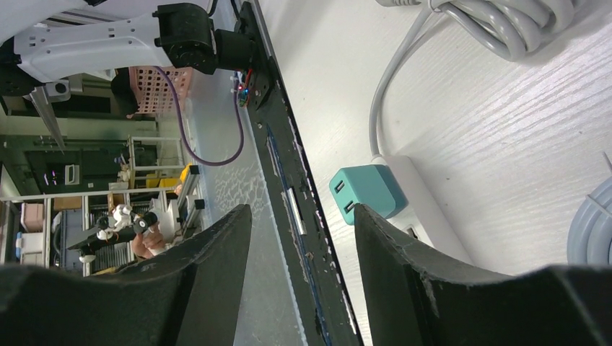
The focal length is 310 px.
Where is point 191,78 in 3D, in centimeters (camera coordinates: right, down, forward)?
(-33.9, -28.7, 93.5)

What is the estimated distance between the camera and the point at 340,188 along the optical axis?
0.237 meters

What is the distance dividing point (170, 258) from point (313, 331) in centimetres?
37.9

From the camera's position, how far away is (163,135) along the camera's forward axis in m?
5.221

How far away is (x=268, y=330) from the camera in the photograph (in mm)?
535

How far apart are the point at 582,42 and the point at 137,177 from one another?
5031mm

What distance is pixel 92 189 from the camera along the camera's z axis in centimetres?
448.7

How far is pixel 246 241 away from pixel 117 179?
532.9cm

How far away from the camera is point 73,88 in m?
0.833

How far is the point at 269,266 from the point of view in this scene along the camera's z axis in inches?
20.49

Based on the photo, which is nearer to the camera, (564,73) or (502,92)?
(564,73)

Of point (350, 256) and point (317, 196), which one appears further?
point (317, 196)

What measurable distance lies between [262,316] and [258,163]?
27.4 centimetres

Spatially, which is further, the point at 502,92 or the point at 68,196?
the point at 68,196

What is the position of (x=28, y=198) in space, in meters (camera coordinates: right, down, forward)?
(-3.318, 0.294, 3.719)

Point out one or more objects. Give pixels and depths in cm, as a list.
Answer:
- white power strip [425,217]: 23.7 cm
- teal plug [364,190]: 22.7 cm

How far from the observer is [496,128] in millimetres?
212

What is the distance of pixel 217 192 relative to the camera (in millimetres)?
751
